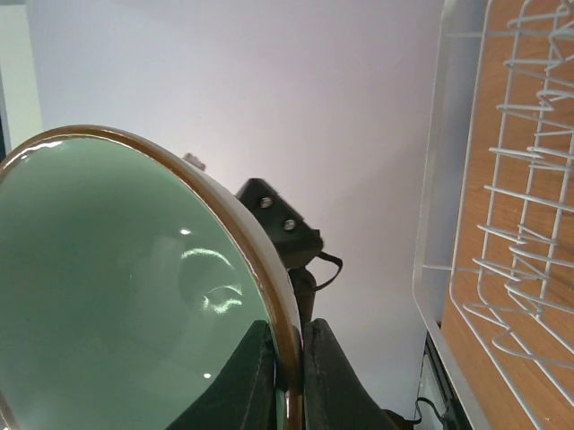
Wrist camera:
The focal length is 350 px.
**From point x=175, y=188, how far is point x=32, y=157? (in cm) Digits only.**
4.2

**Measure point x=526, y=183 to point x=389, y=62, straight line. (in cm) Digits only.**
38.0

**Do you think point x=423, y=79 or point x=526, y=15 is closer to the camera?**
point x=526, y=15

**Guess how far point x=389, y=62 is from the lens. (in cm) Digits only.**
65.6

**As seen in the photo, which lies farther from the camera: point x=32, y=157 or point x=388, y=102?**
point x=388, y=102

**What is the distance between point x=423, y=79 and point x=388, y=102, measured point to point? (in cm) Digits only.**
7.4

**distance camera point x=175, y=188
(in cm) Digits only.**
11.1

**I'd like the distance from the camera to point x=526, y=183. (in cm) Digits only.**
38.1

